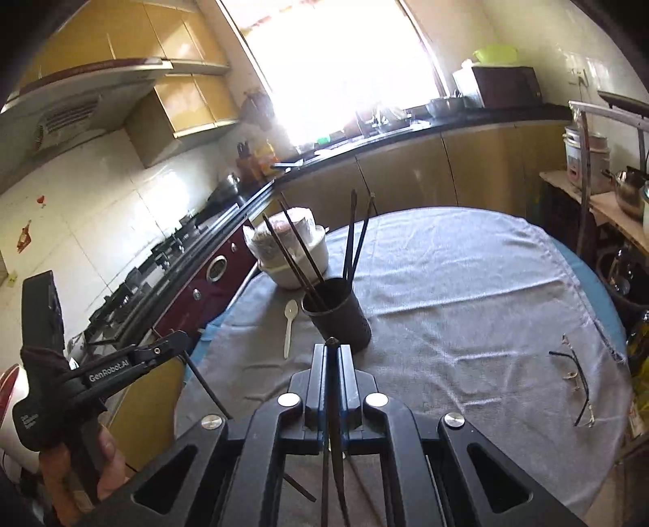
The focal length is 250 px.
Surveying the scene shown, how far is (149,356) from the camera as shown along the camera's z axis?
14.6 centimetres

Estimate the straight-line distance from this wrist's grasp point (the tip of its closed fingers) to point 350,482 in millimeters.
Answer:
220

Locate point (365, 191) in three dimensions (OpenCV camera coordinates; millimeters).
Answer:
(181, -459, 1154)

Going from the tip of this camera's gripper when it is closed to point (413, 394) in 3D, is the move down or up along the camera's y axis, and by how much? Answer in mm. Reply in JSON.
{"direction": "down", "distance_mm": 105}

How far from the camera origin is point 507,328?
0.290m

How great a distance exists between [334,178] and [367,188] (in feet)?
0.549

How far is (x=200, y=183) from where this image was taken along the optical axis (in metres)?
1.397

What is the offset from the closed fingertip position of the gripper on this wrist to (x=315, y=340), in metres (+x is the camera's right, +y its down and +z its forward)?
(-0.025, 0.063, 0.314)

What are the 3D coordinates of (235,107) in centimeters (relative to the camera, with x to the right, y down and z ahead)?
(-66.5, -126.9, 135.1)

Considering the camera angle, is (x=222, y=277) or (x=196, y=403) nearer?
(x=196, y=403)

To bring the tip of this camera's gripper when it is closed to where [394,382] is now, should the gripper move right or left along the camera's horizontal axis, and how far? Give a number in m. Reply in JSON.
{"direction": "right", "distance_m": 0.089}

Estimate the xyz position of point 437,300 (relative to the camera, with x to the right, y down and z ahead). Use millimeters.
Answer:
(185, 25, 395)

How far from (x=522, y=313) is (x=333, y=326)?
0.293 m

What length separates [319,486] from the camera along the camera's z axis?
0.765ft

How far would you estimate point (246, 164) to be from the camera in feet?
5.036

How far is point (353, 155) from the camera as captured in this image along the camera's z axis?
1053 millimetres

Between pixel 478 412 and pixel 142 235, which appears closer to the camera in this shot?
pixel 478 412

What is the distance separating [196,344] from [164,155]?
3.663 ft

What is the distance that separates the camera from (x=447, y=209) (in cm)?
61.2

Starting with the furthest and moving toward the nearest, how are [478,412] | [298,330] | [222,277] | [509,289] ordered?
1. [222,277]
2. [298,330]
3. [509,289]
4. [478,412]

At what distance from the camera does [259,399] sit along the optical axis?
0.380 metres

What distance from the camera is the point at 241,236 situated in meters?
0.882

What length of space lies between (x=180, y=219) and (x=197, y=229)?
0.307 meters

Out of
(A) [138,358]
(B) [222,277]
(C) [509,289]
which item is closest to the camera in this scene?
(A) [138,358]

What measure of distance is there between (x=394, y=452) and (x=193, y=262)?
0.732 m

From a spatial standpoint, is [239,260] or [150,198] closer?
[239,260]
